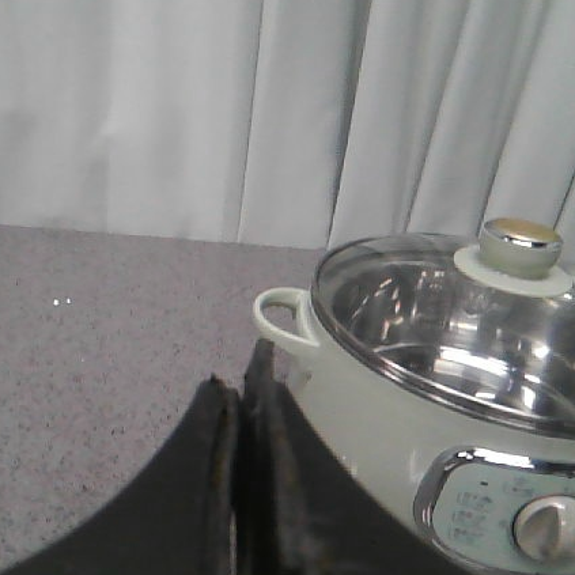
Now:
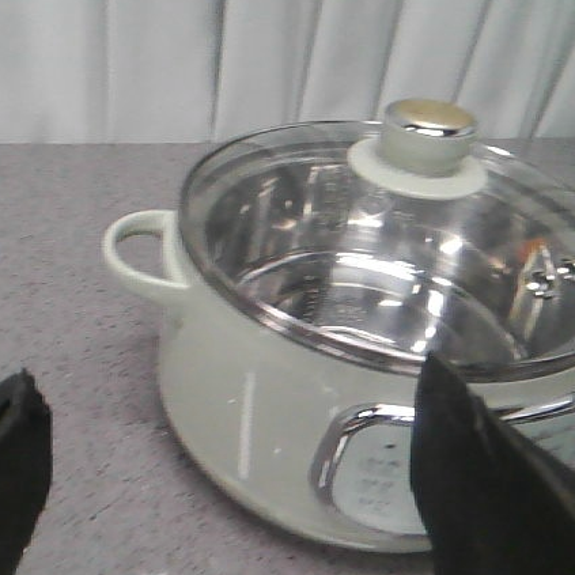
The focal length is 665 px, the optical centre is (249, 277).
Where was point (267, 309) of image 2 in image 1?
[387, 362]
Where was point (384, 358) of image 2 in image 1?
[483, 408]
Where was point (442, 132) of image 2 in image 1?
[532, 244]
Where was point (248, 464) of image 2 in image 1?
hidden
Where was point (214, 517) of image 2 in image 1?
hidden
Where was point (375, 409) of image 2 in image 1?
[472, 451]
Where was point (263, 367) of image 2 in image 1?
[381, 410]
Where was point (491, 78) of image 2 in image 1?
out of view
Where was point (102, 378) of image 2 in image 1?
hidden
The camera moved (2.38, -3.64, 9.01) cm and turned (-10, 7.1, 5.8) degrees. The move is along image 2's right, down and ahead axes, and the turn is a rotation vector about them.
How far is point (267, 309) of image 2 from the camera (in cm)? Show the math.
Match in image 1: (387, 362)
Lens distortion: small
Corrected for the turn = (387, 362) rotated by (10, -7.1, -5.8) degrees = (304, 235)
Shift in y = 235 - 309 = -74 px
Pixels from centre = 235 - 277 = -42 px
Depth = (focal length * move down - pixels from centre * move ahead) / shift = (665 * (-3.64) - (-42) * 9.01) / (-74) = (-2420.6 - (-378.42)) / (-74) = -2042.18 / (-74) = 27.6 cm
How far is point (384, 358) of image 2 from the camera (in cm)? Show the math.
Match in image 1: (483, 408)
Lens distortion: small
Corrected for the turn = (483, 408) rotated by (10, -7.1, -5.8) degrees = (397, 269)
Shift in y = 269 - 358 = -89 px
Pixels from centre = 269 - 277 = -8 px
Depth = (focal length * move down - pixels from centre * move ahead) / shift = (665 * (-3.64) - (-8) * 9.01) / (-89) = (-2420.6 - (-72.08)) / (-89) = -2348.52 / (-89) = 26.4 cm
